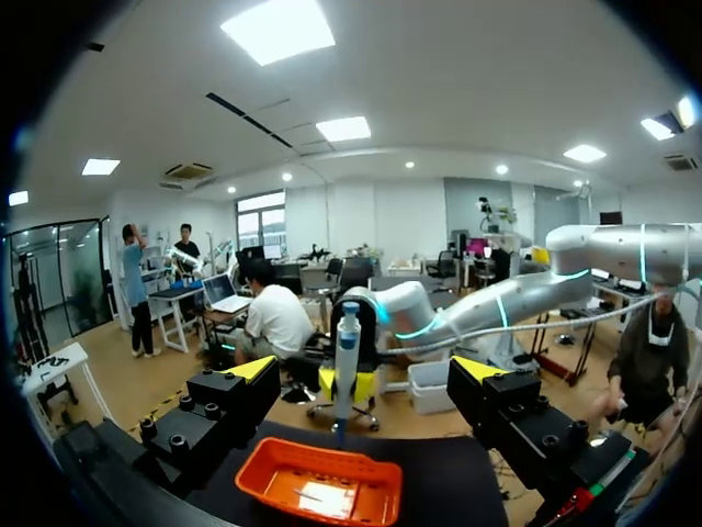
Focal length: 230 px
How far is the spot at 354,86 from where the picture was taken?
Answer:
161 centimetres.
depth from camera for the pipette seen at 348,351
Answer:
23 centimetres.
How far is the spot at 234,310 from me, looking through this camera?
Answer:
165 centimetres.
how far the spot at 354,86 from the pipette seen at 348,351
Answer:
226 centimetres.
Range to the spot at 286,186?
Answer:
493 centimetres.
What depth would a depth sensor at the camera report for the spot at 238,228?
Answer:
555 centimetres.
